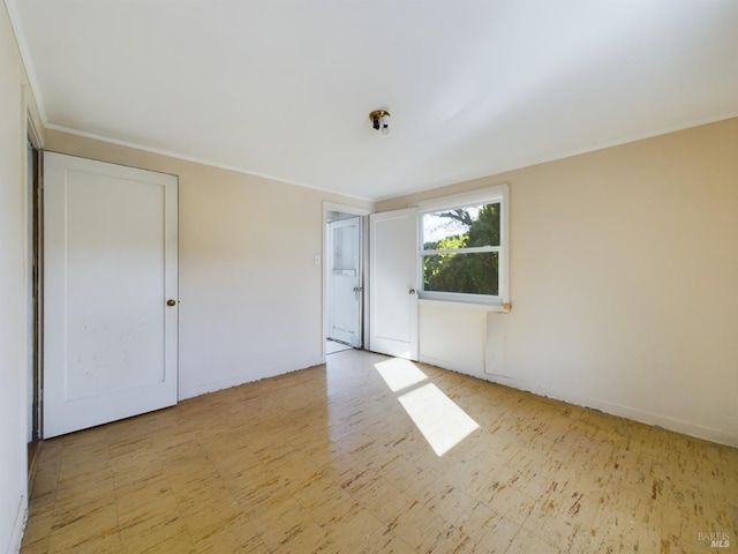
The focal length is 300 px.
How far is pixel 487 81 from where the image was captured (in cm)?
173

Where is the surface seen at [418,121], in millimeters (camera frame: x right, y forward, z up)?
(359, 2189, 1136)

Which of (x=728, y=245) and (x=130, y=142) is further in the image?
(x=130, y=142)

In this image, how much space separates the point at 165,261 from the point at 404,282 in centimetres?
271

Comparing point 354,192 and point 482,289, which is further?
point 354,192

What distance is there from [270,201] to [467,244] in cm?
237

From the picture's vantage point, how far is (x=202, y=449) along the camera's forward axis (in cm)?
211

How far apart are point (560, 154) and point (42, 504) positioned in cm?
442

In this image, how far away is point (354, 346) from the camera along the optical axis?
478 centimetres

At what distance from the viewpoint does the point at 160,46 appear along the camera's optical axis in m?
1.51

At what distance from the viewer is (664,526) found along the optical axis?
1.46 metres

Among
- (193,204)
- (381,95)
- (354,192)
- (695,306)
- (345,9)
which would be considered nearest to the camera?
(345,9)

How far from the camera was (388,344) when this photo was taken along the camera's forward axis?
4.32 meters

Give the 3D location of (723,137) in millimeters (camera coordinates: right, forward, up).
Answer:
(2518, 2123, 987)

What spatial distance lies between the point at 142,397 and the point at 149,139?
2.21 meters

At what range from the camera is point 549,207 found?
2.89m

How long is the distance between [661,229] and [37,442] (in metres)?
4.95

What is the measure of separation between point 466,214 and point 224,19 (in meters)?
2.92

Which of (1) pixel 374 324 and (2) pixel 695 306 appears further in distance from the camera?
(1) pixel 374 324

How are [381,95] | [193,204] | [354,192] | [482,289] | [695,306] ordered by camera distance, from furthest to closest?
1. [354,192]
2. [482,289]
3. [193,204]
4. [695,306]
5. [381,95]

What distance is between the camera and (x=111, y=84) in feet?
5.95

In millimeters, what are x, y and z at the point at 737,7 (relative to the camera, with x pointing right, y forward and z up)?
(1560, 1266, 1140)

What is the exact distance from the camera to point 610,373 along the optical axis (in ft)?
8.45
